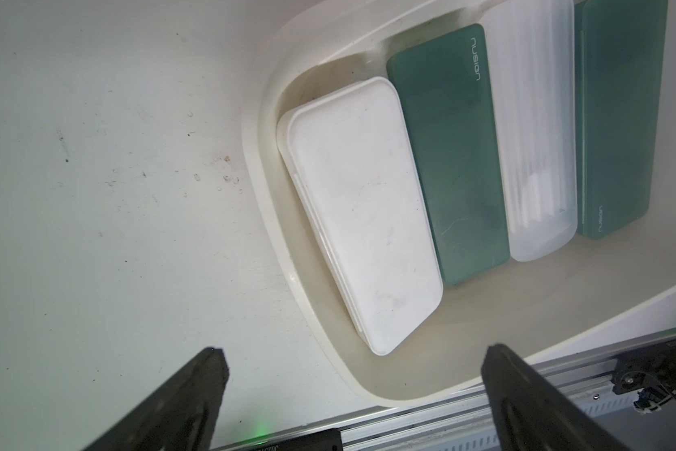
Gripper vs the white case located at <343, 140> in the camera picture: move up or move down to point straight at it?
=> up
How deep is the white case located at <343, 140> relative to the fingertips, in the gripper's pointing direction? Round it.
=> approximately 5 inches
